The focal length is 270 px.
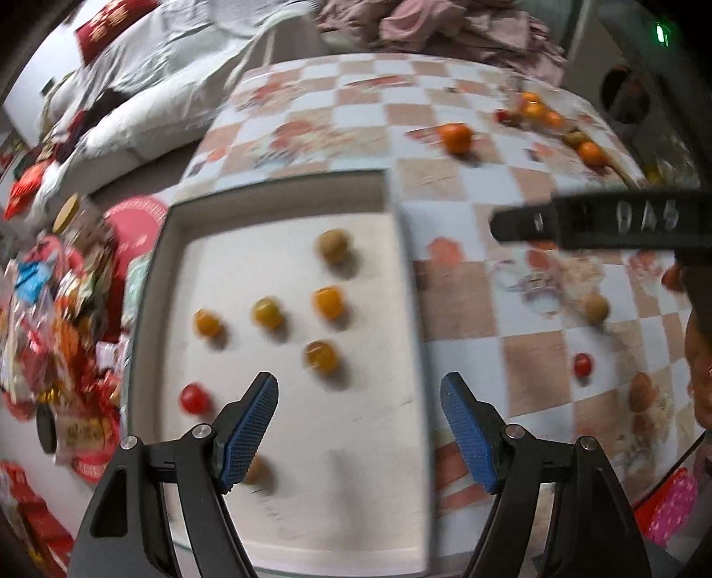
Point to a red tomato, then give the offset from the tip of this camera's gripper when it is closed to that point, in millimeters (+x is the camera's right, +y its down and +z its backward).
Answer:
(195, 399), offset (-111, 31, -25)

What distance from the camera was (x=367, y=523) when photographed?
5.42 inches

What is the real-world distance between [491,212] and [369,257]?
127 mm

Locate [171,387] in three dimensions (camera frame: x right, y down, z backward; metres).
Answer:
(-0.150, 0.067, -0.176)

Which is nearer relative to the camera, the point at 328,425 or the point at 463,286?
the point at 328,425

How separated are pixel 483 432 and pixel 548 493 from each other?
0.16m

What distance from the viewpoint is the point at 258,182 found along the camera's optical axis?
207 mm

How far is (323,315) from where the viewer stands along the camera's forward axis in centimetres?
18.1

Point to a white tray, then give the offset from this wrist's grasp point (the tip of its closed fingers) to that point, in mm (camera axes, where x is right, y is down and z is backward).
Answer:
(382, 444), offset (16, 55, -28)

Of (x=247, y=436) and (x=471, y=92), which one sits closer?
(x=247, y=436)

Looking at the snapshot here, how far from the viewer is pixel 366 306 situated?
0.20 metres

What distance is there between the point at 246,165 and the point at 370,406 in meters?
0.28

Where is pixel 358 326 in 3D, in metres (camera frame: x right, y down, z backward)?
(-0.001, 0.016, -0.189)

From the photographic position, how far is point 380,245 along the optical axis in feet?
0.70

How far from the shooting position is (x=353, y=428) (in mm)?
163

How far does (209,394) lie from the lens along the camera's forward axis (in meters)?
0.17

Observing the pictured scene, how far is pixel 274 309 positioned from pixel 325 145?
0.20m

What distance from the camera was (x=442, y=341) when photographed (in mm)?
188

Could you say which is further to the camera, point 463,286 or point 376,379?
point 463,286

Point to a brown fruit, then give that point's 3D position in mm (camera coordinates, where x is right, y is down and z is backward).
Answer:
(595, 307), at (203, 4, -171)
